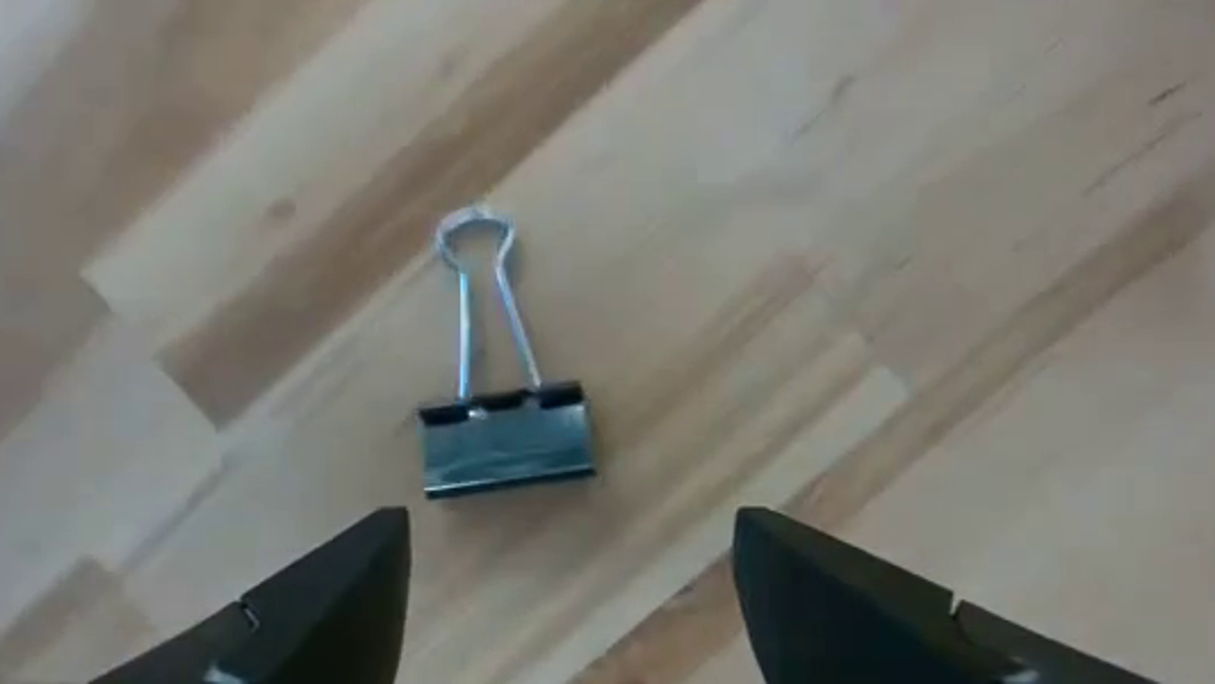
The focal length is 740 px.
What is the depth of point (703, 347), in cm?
15.9
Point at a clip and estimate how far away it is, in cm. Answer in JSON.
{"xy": [504, 434], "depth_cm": 15.8}
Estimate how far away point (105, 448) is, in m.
0.163
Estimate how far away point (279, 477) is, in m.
0.163
